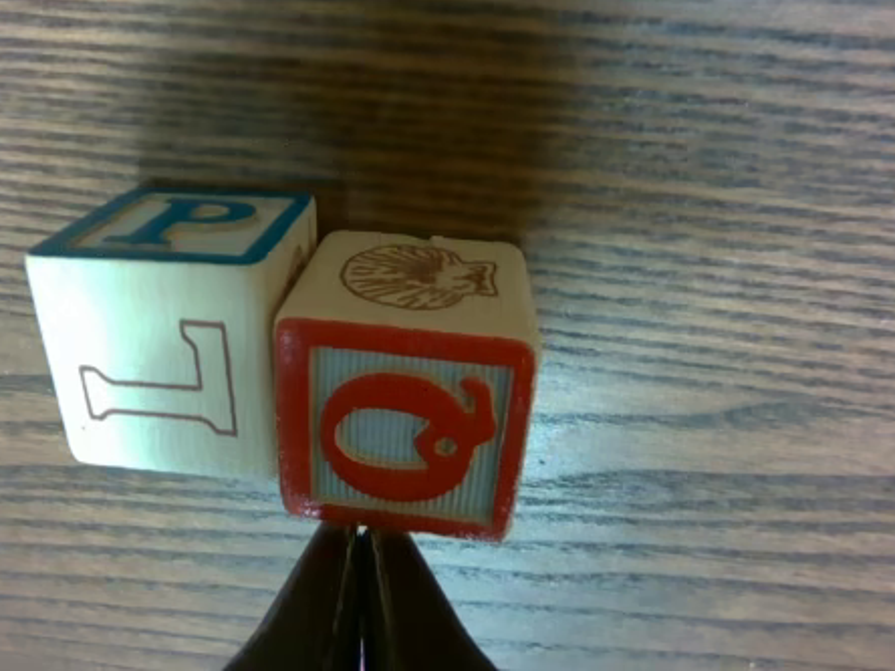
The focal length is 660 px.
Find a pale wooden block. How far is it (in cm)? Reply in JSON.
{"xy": [160, 279], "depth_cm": 7.4}
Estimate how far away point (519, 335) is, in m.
0.071
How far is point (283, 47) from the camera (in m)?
0.090
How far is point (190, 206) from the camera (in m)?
0.094
